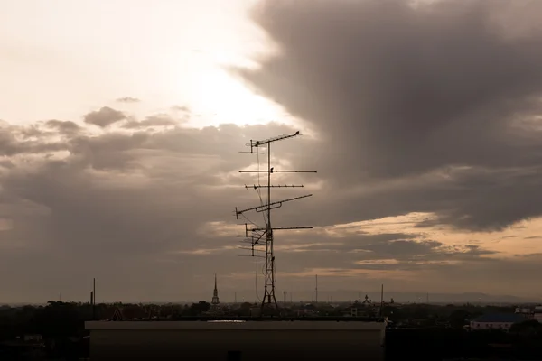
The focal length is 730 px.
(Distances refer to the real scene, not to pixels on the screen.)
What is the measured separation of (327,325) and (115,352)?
7.04 metres

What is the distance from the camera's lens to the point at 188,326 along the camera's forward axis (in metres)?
23.8

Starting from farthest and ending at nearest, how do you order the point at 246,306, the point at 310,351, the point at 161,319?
1. the point at 246,306
2. the point at 161,319
3. the point at 310,351

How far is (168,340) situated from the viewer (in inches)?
934

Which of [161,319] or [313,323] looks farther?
[161,319]

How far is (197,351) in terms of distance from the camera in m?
23.5

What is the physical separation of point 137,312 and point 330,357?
1208 centimetres

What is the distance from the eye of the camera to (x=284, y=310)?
35.8 metres

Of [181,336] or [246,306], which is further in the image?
[246,306]

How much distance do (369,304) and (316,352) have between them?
37.7 metres

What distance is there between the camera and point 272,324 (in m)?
23.2

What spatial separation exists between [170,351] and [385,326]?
7.21m

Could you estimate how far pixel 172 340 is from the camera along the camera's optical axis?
77.8ft

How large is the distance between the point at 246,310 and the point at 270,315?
18.0 ft

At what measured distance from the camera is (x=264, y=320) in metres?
26.2

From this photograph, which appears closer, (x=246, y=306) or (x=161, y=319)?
(x=161, y=319)

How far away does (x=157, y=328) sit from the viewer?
2395 centimetres

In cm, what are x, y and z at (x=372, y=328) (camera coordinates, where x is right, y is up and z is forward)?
(322, -472, 2319)

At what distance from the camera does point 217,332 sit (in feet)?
77.3

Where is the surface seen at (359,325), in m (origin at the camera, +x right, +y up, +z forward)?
(2.80, -4.62, 23.27)

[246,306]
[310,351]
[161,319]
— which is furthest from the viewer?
[246,306]

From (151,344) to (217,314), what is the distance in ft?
37.7

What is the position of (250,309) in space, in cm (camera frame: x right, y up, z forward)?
(-95, -603, 3425)
